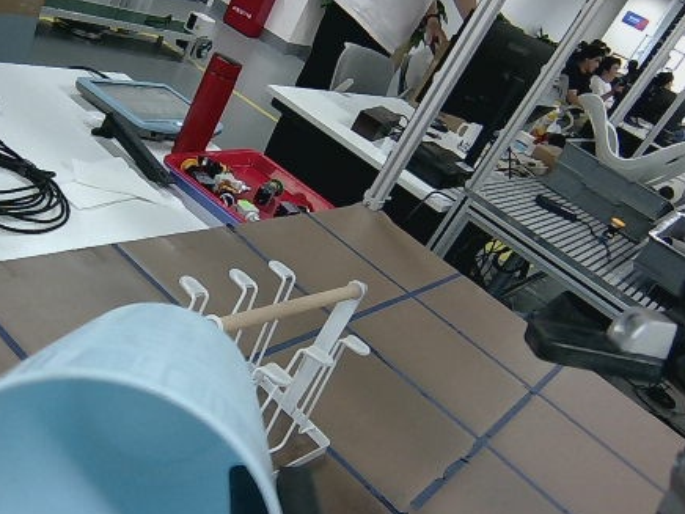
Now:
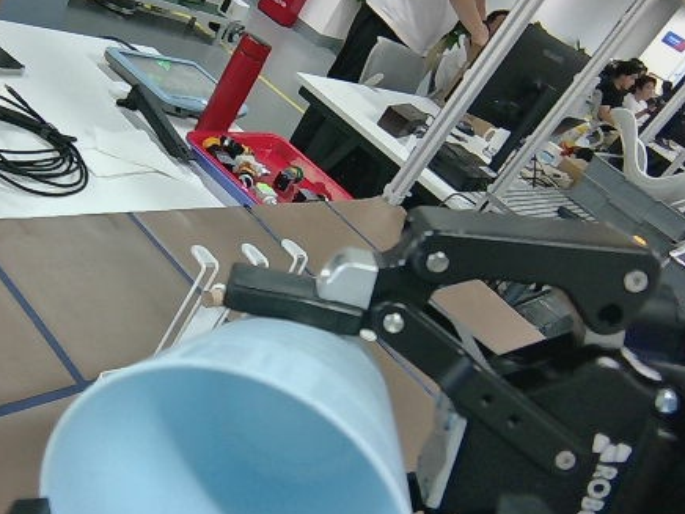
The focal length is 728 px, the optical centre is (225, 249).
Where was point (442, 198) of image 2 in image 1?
[421, 198]
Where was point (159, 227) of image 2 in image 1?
[145, 255]
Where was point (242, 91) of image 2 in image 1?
[217, 110]
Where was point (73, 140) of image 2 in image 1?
[51, 175]
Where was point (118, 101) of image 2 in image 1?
[93, 130]
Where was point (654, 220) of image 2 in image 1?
[630, 201]
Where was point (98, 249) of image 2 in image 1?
[85, 284]
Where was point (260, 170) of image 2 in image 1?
[239, 187]
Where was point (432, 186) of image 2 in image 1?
[411, 186]
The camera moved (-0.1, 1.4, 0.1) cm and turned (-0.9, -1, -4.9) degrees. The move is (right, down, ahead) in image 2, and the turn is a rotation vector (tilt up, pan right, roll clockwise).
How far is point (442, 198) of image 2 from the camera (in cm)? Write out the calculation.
Same point in image 1: (421, 198)
Lens distortion: small
Without the rotation = (421, 198) rotated by (0.9, 1, 4.9) degrees = (439, 204)
Disparity in y = 204 − 198 = 6 px, too small to triangulate
Depth by eye ≈ 195.9 cm
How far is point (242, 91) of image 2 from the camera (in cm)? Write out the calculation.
Same point in image 1: (217, 110)
Lens distortion: small
Without the rotation = (217, 110) rotated by (0.9, 1, 4.9) degrees = (242, 98)
Disparity in y = 98 − 91 = 7 px, too small to triangulate
Depth by eye ≈ 141.4 cm
